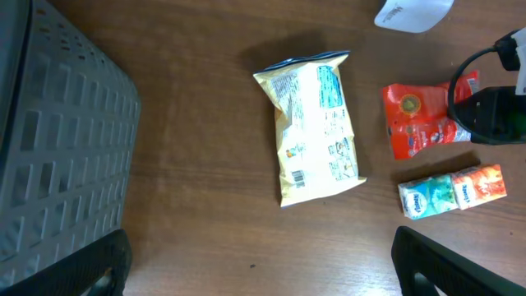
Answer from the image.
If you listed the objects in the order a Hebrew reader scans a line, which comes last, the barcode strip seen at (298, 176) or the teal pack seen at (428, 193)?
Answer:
the barcode strip
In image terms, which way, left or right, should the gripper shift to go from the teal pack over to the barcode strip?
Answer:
left
